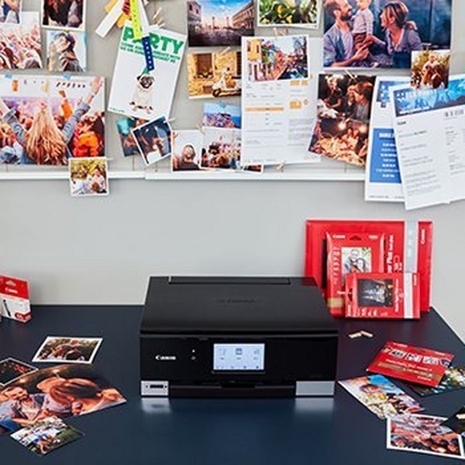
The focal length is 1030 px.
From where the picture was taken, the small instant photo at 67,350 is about 2.1 m away.
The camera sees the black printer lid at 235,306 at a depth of 2.0 m.
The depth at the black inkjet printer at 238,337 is 1.9 m.
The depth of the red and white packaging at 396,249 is 2.3 m.
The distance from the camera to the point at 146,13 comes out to 2.2 m.
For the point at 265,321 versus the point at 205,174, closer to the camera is the point at 265,321.
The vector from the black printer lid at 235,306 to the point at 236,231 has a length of 0.4 m.
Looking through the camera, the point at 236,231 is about 2.4 m away.
